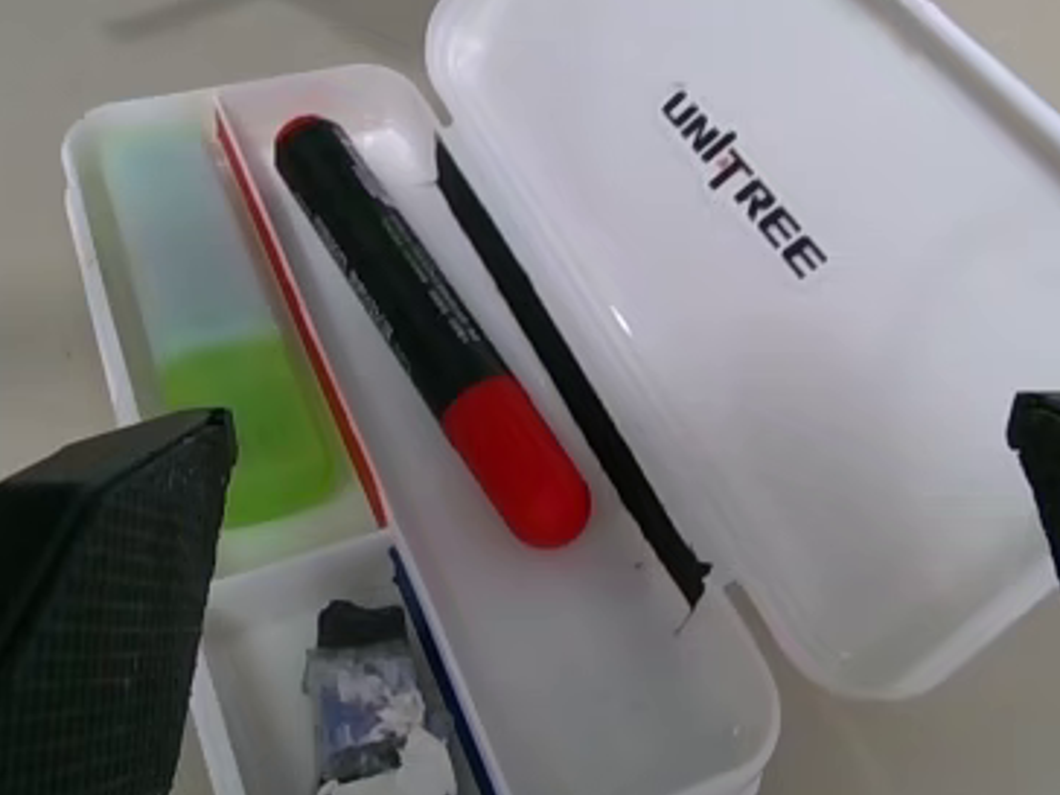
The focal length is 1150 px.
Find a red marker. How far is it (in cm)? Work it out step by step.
Pixel: (423, 318)
Endpoints: (396, 357), (466, 310)
Size in the image = sqrt((466 - 396)^2 + (357 - 310)^2) = 84 px
Physical size: about 1.8 cm
Depth = focal length * physical size / size in the image = 1150 * 1.8 / 84 = 24.6 cm
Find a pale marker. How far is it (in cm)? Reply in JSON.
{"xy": [216, 342], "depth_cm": 24.2}
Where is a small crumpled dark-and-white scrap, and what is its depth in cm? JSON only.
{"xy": [356, 738], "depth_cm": 17.8}
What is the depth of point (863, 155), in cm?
20.6
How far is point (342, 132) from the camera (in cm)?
28.2
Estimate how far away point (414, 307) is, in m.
0.244
